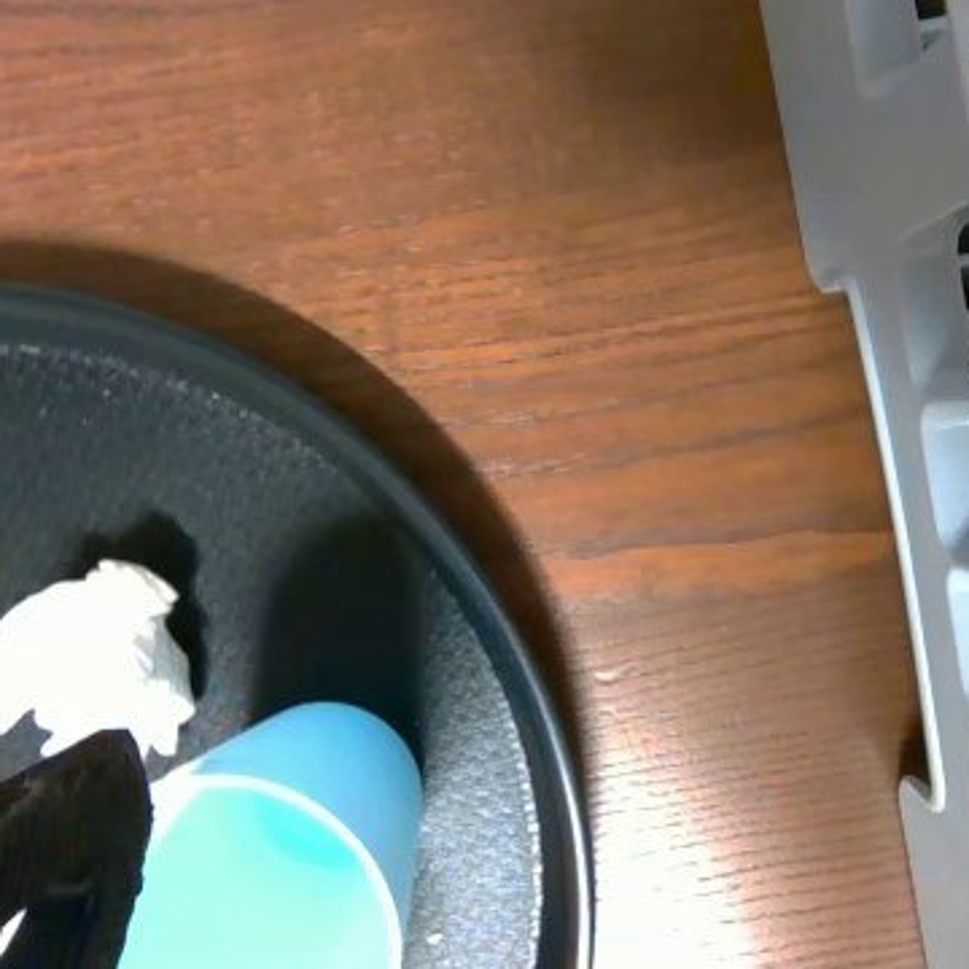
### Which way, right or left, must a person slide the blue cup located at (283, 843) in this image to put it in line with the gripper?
right

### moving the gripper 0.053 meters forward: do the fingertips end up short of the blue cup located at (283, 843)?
yep

